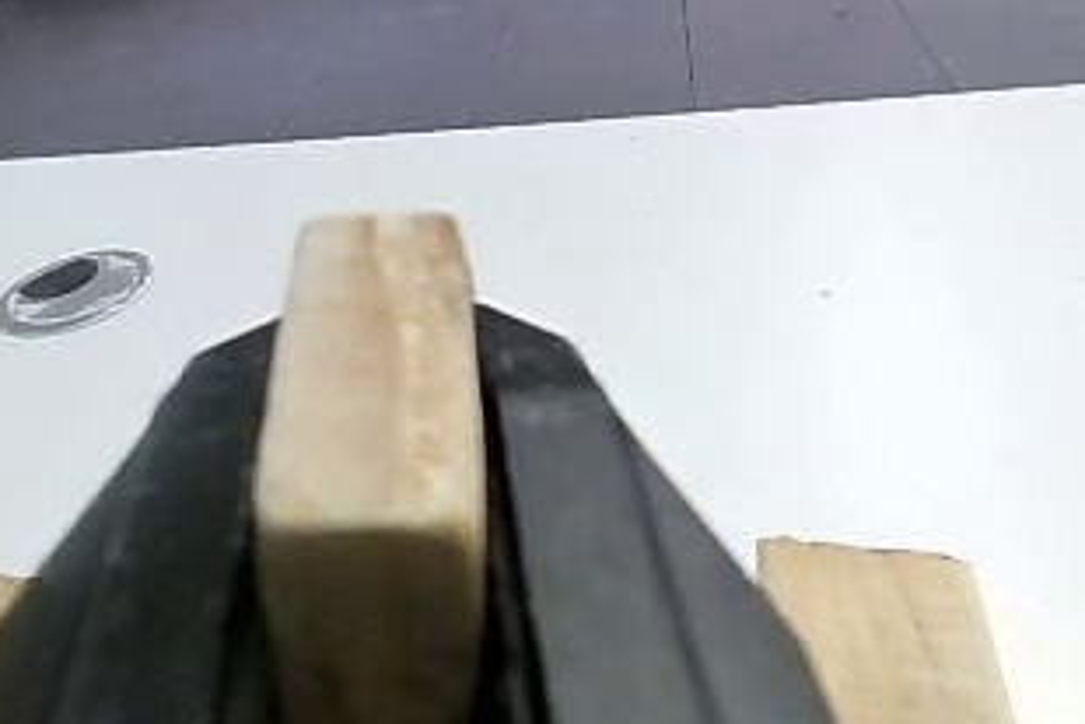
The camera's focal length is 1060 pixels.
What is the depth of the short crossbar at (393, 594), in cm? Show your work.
Actual span ≈ 1.3 cm
Edges: (260, 594), (484, 594)
Apparent span = 484 − 260 = 224 px
Distance from the camera = focal length × actual span / apparent span = 1060 × 1.3 / 224 = 6.2 cm
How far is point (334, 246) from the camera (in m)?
0.08
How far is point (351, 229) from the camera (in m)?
0.09
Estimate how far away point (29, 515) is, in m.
0.25
